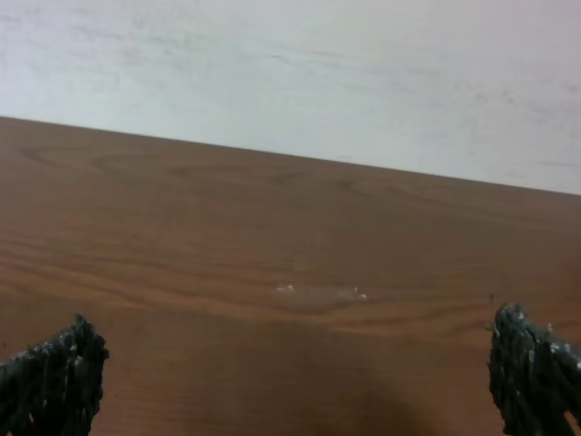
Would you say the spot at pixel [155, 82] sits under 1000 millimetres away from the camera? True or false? True
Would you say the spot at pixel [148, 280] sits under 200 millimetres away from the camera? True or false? False
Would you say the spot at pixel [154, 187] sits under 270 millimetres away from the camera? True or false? False
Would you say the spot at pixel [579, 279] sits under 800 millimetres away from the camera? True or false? True
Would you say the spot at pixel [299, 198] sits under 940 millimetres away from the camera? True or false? True
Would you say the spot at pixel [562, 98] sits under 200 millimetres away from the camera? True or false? False
